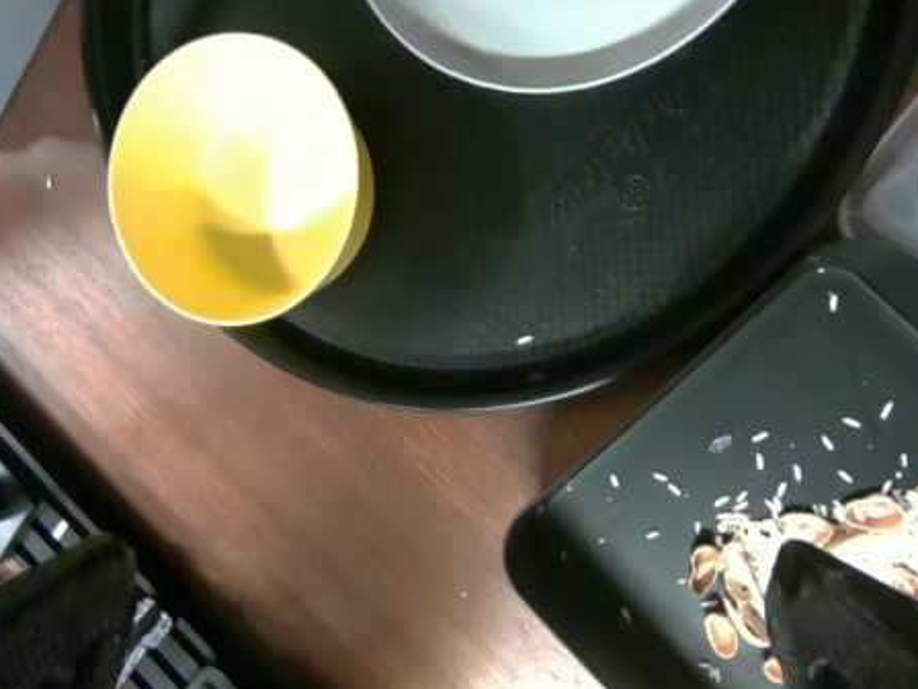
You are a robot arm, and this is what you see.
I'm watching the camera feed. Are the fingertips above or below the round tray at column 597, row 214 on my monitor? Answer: Below.
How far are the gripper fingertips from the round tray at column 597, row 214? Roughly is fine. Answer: 214 millimetres.
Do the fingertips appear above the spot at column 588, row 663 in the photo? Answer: Yes.
